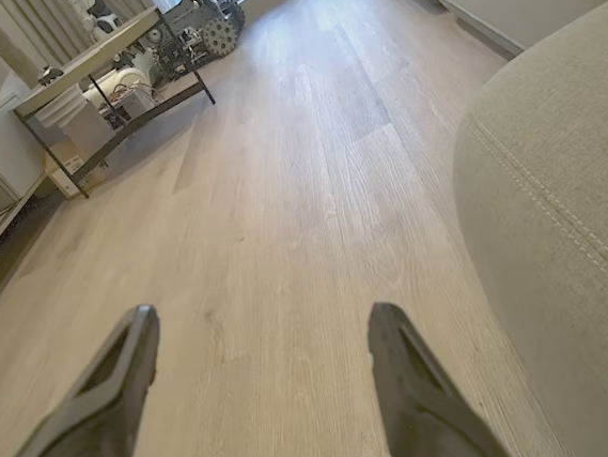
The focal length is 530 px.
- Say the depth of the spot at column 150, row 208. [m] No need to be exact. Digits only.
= 1.78
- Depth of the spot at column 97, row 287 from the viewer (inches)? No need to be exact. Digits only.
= 59
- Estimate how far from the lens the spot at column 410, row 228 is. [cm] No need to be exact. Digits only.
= 97
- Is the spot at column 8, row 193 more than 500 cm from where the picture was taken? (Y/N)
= N
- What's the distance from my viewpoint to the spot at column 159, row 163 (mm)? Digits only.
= 2116
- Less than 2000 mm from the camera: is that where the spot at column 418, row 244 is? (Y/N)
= Y
